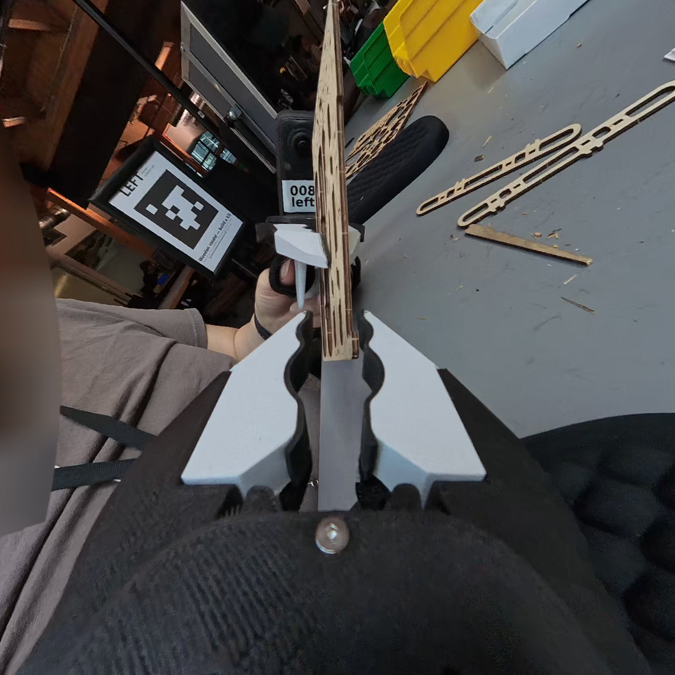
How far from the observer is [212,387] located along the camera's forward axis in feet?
0.287

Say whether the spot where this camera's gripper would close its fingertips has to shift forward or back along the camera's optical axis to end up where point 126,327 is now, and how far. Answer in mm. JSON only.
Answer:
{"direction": "forward", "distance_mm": 198}

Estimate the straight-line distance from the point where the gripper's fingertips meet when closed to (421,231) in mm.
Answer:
172

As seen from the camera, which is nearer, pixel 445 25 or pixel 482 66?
pixel 482 66

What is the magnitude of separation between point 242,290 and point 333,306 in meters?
3.815

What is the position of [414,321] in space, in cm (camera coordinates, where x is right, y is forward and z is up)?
(5.9, 21.8, 1.2)

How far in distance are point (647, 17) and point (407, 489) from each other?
0.370 meters

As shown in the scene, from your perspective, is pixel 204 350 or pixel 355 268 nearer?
pixel 355 268

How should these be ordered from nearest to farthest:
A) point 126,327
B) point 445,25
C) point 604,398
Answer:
point 604,398, point 126,327, point 445,25

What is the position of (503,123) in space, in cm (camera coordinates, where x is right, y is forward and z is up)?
(15.7, 26.7, 20.1)

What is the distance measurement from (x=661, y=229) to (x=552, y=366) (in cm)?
8.1

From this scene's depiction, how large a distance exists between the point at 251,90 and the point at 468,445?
82.5 centimetres

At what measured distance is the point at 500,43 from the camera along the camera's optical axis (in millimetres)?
296

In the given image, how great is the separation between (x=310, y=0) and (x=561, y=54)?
18.972 feet

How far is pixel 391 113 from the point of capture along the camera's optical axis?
0.533 m

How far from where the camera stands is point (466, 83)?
374 mm

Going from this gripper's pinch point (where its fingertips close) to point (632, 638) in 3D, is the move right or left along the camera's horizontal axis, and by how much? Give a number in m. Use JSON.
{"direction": "right", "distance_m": 0.079}

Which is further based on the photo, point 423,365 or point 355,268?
point 355,268

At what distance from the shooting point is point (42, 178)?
4.503m

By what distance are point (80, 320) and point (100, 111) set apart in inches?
232.42

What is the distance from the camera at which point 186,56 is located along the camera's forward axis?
2.128 feet

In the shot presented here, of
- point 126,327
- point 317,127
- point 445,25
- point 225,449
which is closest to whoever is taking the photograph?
point 225,449

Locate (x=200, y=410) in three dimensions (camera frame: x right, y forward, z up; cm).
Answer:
(-3.8, 8.0, -2.1)

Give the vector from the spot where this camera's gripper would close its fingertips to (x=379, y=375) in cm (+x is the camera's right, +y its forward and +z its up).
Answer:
(1.6, -5.7, -2.6)

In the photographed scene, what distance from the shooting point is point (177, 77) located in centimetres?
487.5

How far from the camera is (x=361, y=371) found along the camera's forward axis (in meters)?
0.231

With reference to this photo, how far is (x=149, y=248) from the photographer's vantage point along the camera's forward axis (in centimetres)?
491.2
